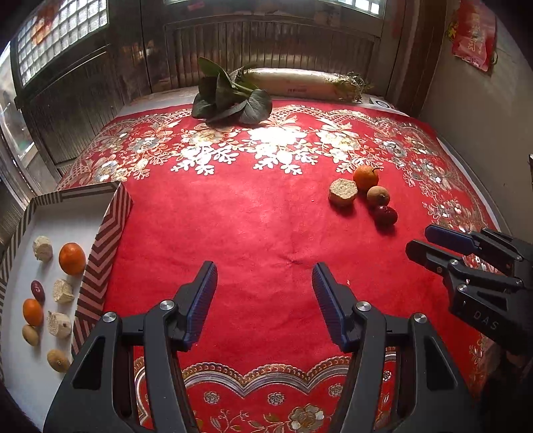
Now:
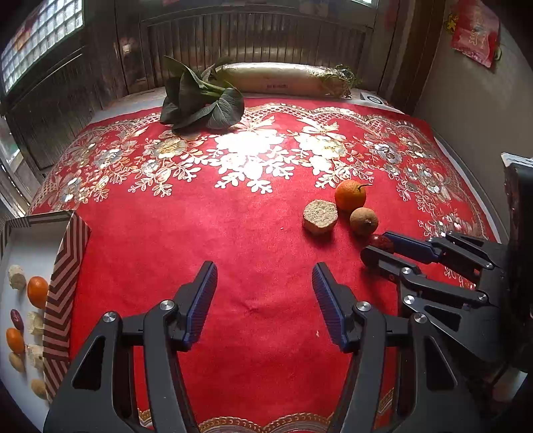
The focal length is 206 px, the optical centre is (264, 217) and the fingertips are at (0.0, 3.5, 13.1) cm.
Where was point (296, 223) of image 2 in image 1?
[324, 197]
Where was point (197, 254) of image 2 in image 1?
[242, 219]
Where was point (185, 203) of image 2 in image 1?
[228, 179]
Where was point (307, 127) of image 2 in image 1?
[325, 125]
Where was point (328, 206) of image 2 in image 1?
[349, 183]
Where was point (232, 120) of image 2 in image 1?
[262, 116]
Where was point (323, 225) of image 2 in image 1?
[346, 197]
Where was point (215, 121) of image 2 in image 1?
[247, 117]
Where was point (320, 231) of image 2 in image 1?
[344, 202]
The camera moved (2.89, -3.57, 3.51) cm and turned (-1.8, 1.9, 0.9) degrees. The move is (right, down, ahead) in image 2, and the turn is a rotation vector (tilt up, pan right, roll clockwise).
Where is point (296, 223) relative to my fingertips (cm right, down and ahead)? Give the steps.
Same point in image 1: (324, 197)
Lens distortion: small
Corrected for the turn = (324, 197) rotated by (1.8, -1.9, -0.9) degrees = (316, 190)
Disparity in y = 190 - 223 = -33 px
Pixels from centre = 190 - 217 = -27 px
Depth = (focal length * move down - pixels from centre * move ahead) / disparity = (206 * (-3.57) - (-27) * 3.51) / (-33) = (-735.42 - (-94.77)) / (-33) = -640.65 / (-33) = 19.4 cm
Right of the camera = (x - centre x) * depth / focal length = (296 - 264) * 19.4 / 206 = 3.0 cm
Down from the camera = (y - centre y) * depth / focal length = (223 - 217) * 19.4 / 206 = 0.6 cm
Offset = (right, down, depth) - fingertips = (3.0, 0.6, 19.4) - (0.0, 3.5, 13.1) = (3.0, -2.9, 6.3) cm
Between the fingers? no
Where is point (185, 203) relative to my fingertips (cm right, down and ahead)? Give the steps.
Same point in image 1: (228, 179)
Lens distortion: too large to triangulate
Estimated depth: about 19.5 cm
Right of the camera: about -7.8 cm
Down from the camera: about -1.5 cm
Offset = (right, down, depth) - fingertips = (-7.8, -1.5, 19.5) - (0.0, 3.5, 13.1) = (-7.8, -5.0, 6.4) cm
Between the fingers? no
